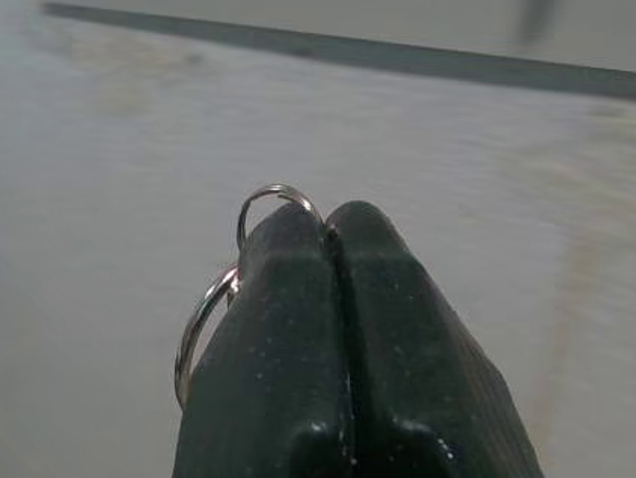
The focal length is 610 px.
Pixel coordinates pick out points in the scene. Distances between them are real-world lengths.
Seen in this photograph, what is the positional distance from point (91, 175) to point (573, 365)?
10.38 inches

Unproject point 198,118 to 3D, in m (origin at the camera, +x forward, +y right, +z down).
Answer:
(0.293, -0.059, -0.059)

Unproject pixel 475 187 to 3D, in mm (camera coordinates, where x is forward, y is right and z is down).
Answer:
(256, 64, -21)

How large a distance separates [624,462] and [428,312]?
0.27 m

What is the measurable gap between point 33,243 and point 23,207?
0.03 metres

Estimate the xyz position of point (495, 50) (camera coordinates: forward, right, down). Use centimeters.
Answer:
(22.4, 6.4, -6.9)

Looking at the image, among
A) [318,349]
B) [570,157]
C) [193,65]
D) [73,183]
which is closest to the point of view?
[318,349]

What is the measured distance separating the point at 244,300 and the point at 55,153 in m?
0.32

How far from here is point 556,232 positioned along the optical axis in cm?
25.3

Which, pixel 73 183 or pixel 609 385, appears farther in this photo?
pixel 73 183

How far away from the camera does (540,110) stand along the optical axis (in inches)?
9.11

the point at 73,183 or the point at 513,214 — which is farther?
the point at 73,183

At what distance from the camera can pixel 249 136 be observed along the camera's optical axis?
288 millimetres

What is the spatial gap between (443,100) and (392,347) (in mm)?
194

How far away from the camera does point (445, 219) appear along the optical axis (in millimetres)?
268

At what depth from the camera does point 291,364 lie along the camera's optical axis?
6.2 centimetres

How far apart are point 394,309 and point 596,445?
0.27 metres

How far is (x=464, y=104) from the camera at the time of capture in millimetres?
240

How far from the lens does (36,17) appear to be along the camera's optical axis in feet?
0.99

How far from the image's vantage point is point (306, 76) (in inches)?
10.25

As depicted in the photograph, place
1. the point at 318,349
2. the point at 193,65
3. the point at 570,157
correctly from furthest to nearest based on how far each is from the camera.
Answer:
the point at 193,65 > the point at 570,157 > the point at 318,349

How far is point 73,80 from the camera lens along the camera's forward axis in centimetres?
31.3
